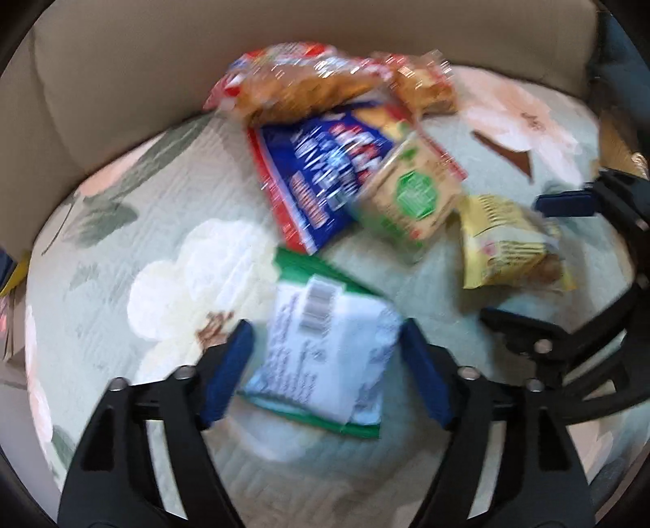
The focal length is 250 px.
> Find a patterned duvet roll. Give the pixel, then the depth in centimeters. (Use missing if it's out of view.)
missing
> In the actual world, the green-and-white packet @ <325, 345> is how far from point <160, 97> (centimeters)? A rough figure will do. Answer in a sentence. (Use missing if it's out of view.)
I get 25 cm.
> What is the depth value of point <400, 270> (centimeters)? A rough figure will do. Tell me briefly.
Roughly 13 cm.
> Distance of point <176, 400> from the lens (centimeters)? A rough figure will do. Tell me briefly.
6 cm.
